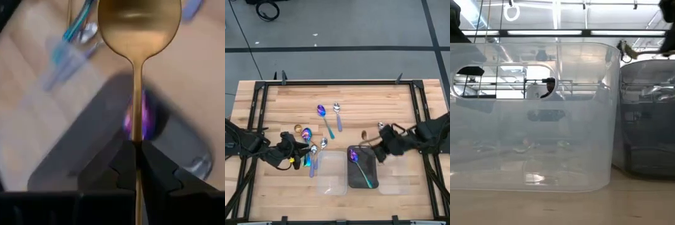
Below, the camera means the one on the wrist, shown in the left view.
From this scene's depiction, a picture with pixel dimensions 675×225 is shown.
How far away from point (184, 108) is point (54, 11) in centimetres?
36.6

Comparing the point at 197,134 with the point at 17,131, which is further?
the point at 17,131

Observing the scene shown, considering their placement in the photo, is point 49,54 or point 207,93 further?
point 49,54

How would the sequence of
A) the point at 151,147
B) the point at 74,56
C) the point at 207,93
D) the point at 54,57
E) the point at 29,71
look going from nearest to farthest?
the point at 151,147, the point at 207,93, the point at 74,56, the point at 54,57, the point at 29,71

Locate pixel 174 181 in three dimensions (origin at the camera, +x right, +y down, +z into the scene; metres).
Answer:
(0.020, 0.022, 0.063)

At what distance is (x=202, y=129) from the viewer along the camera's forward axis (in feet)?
0.767

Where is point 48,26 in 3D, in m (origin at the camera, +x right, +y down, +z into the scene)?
(-0.138, -0.186, 0.444)

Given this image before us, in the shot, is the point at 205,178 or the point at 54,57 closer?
the point at 205,178

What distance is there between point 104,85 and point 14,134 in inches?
10.95

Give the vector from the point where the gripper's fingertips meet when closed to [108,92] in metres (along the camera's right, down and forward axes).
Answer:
(-0.019, -0.043, 0.129)

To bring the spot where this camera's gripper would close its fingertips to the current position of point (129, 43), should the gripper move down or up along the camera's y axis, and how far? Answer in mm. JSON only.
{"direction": "up", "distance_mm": 51}

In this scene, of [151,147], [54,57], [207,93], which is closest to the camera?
[151,147]

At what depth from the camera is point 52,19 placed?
0.444 m

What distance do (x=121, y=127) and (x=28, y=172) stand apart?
202 mm

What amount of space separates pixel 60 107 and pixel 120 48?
290mm

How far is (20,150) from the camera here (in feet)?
1.304

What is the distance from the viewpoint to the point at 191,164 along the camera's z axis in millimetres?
230

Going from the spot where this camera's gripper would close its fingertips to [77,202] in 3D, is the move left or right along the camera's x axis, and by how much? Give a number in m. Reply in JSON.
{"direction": "left", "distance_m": 0.021}

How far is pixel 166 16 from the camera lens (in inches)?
3.59

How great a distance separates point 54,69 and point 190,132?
0.922ft

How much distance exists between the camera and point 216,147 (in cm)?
22.1

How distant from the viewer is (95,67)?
0.345m

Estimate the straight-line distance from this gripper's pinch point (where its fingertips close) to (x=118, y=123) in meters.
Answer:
0.183

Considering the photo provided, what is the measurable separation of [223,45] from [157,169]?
0.234 meters

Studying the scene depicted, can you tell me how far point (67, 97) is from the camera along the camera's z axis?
364 mm

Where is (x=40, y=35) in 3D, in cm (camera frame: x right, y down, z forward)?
(-15.7, -16.8, 45.2)

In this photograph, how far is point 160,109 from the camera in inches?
10.49
